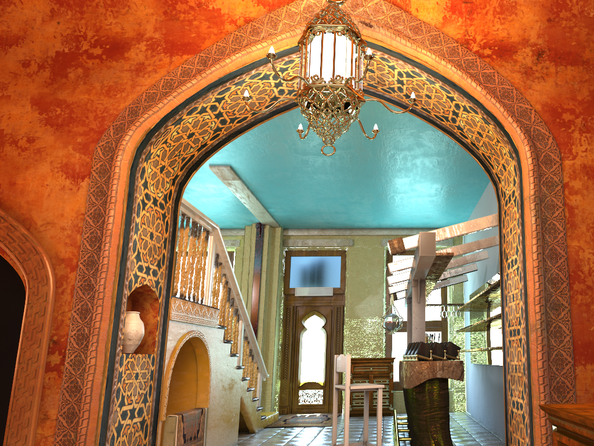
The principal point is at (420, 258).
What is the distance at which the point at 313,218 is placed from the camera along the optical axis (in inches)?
446

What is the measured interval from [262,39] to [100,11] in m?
1.52

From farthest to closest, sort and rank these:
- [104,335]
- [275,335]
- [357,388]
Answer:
[275,335]
[357,388]
[104,335]

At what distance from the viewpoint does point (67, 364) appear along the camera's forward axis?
403 centimetres

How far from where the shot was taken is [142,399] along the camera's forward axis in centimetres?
472

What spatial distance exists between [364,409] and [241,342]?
9.27 feet

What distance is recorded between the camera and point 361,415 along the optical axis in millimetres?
11016

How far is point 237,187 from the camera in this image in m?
9.10

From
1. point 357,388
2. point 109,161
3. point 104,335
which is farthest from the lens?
point 357,388

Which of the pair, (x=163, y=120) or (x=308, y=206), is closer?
(x=163, y=120)

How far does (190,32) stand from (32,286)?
2636 millimetres

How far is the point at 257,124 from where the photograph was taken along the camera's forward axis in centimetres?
571

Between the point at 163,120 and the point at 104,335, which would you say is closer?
the point at 104,335

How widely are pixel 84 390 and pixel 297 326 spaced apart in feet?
26.7

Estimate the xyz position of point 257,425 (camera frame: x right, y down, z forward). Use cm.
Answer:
(-280, 300, 886)

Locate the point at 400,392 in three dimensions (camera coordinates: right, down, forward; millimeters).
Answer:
(-313, 3168, 11659)

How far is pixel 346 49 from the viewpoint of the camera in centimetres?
351

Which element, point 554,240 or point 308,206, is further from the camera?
point 308,206

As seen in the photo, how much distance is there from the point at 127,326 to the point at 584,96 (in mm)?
4774

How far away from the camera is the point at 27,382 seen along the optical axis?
3967 millimetres

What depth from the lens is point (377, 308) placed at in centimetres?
1203

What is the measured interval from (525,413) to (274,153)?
5.54 meters

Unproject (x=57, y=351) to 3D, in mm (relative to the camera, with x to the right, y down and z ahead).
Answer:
(-2940, 766, 4064)
